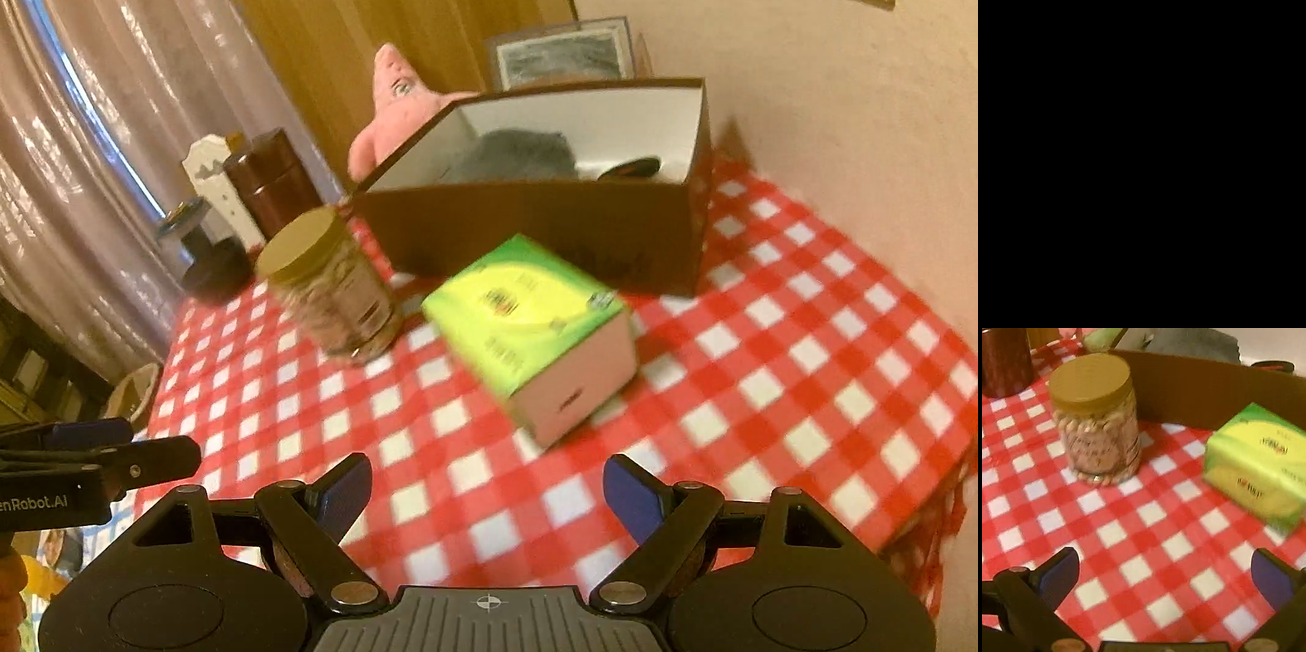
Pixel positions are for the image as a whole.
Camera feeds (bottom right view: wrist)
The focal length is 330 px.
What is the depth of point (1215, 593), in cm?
32.4
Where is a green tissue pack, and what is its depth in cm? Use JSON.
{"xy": [1265, 462], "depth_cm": 33.3}
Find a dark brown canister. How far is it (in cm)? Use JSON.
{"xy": [996, 338], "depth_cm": 45.9}
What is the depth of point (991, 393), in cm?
52.4
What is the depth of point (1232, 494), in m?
0.385
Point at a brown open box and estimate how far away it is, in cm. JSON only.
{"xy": [1240, 390], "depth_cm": 41.9}
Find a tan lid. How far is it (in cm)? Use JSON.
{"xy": [1090, 380], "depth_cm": 33.7}
